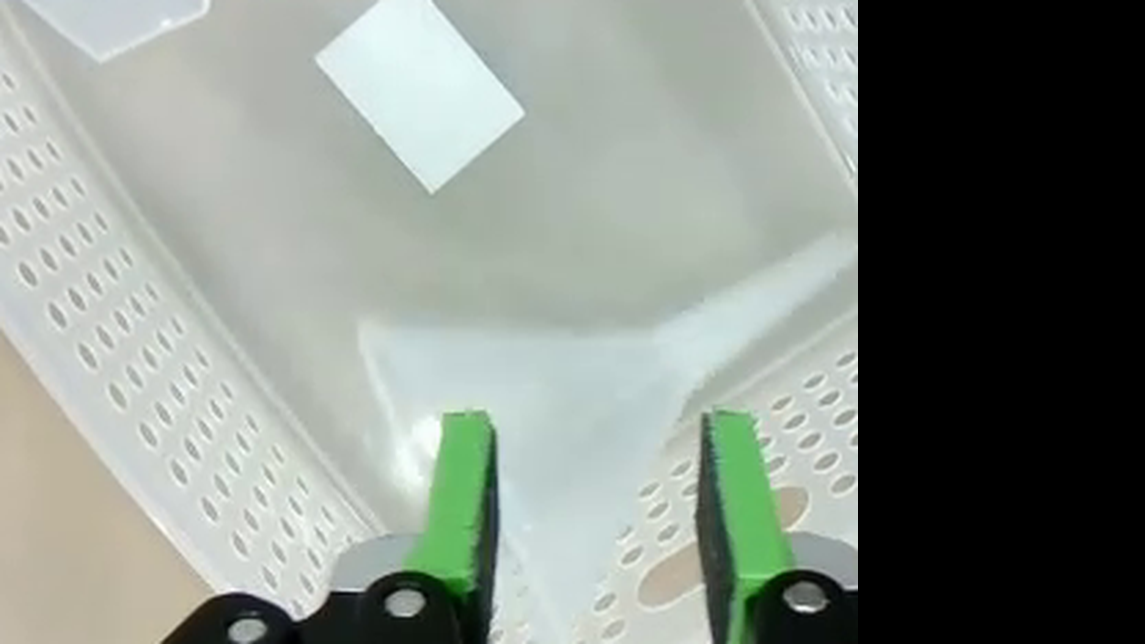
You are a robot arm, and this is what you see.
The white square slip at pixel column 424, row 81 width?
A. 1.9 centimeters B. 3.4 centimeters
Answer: B
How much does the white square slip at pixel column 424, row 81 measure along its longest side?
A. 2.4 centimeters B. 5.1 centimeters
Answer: B
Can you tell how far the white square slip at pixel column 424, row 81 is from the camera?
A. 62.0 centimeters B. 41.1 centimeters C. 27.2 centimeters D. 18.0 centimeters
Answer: C
